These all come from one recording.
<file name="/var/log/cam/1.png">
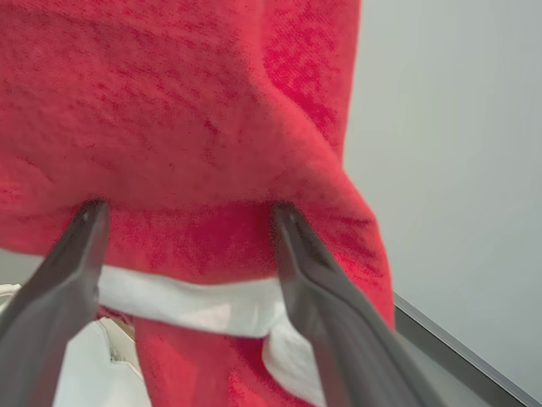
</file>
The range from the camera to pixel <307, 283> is 86 mm.
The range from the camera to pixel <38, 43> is 77 mm.
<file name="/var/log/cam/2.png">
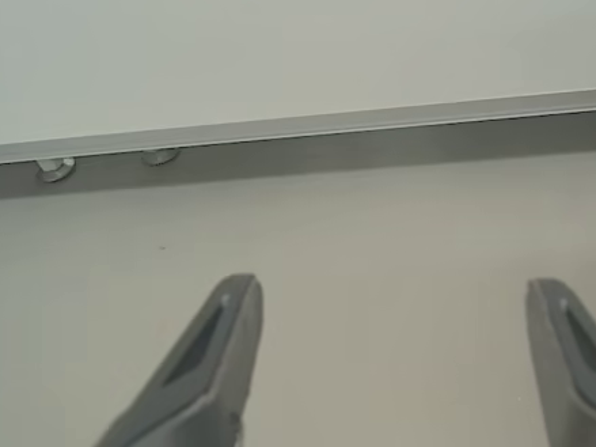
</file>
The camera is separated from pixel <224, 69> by 535 mm.
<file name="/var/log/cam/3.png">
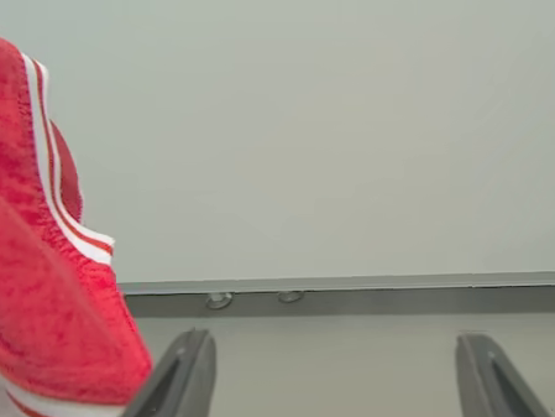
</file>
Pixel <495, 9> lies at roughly 581 mm from the camera.
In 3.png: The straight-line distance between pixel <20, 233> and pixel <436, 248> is 608 mm.
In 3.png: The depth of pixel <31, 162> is 195 mm.
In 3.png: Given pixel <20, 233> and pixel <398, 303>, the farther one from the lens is pixel <398, 303>.
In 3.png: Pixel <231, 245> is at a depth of 782 mm.
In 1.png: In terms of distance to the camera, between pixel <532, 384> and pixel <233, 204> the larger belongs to pixel <532, 384>.
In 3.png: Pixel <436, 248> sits 720 mm from the camera.
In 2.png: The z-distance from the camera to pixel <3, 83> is 570 mm.
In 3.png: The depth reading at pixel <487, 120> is 632 mm.
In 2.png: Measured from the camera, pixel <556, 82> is 504 mm away.
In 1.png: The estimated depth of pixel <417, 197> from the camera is 613 mm.
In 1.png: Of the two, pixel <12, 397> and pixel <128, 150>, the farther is pixel <128, 150>.
